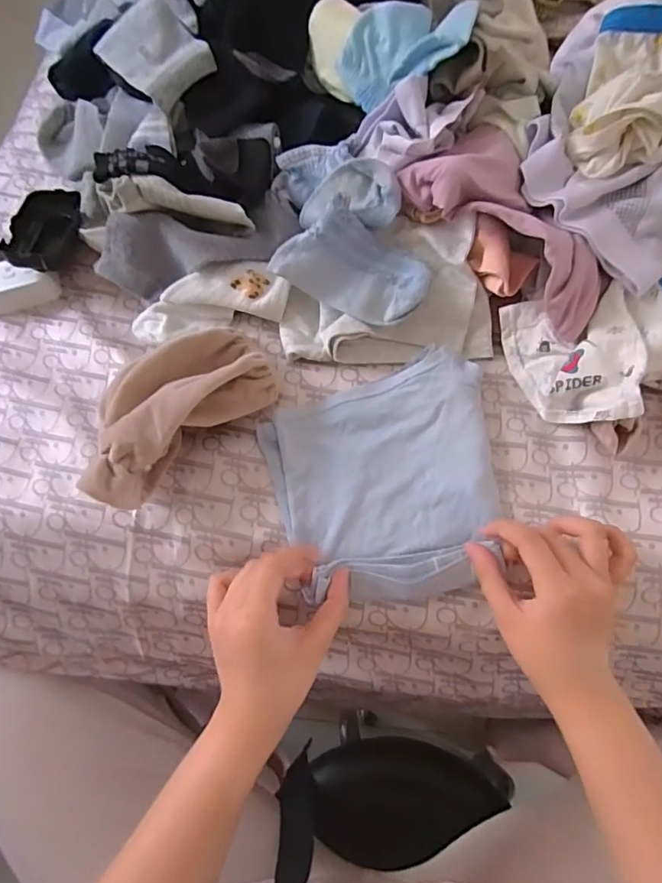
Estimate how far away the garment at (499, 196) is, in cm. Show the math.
Endpoints: (401, 169), (587, 326)
Real size ~ 20.1 cm
Size in the image = sqrt((587 - 401)**2 + (326 - 169)**2) = 243 px
Focal length ~ 510 px
Depth = focal length * real size / size in the image = 510 * 20.1 / 243 = 42.2 cm
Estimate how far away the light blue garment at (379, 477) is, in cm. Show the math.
Endpoints: (359, 385), (431, 598)
Real size ~ 18.4 cm
Size in the image = sqrt((431 - 359)**2 + (598 - 385)**2) = 225 px
Depth = focal length * real size / size in the image = 510 * 18.4 / 225 = 41.7 cm
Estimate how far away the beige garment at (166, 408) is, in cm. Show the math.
Endpoints: (77, 487), (258, 347)
Real size ~ 18.5 cm
Size in the image = sqrt((258 - 77)**2 + (487 - 347)**2) = 229 px
Depth = focal length * real size / size in the image = 510 * 18.5 / 229 = 41.2 cm
